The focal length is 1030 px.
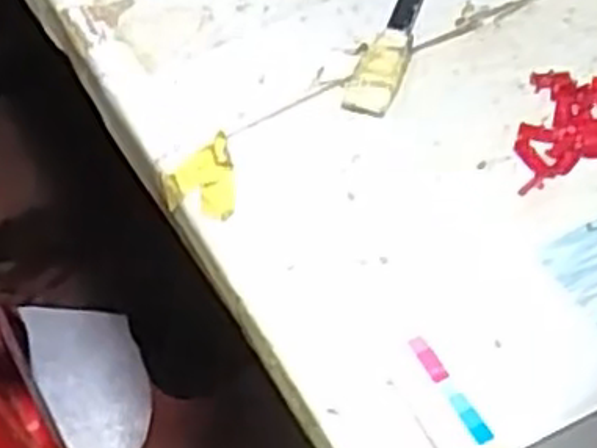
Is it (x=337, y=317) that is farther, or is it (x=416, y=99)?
(x=416, y=99)

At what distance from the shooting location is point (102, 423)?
1103 millimetres

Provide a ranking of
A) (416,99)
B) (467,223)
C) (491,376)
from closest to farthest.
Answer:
1. (491,376)
2. (467,223)
3. (416,99)

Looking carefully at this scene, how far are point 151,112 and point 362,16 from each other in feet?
0.257

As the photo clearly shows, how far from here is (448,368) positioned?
0.262 meters

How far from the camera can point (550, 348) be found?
26.4 cm

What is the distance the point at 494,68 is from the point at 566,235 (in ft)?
0.229

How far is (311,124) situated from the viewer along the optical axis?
1.050 feet

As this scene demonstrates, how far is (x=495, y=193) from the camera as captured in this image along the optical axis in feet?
0.977

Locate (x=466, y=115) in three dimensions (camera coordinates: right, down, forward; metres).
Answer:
(0.052, -0.034, 0.315)

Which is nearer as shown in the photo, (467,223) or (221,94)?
(467,223)

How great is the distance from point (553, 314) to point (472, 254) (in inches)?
1.12

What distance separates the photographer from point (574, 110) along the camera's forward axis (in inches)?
12.27

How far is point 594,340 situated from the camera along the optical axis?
0.863 feet

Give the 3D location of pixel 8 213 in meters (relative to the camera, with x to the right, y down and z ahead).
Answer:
(-0.165, -0.006, 0.595)

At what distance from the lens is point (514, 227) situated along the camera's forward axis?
288 millimetres

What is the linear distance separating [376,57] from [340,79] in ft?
0.045

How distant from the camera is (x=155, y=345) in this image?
74.5 cm

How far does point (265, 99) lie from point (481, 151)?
7.2 cm

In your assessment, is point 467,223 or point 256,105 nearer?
point 467,223

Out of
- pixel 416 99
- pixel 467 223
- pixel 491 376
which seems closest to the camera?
pixel 491 376

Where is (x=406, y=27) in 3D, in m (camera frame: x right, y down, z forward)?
(0.036, -0.066, 0.340)
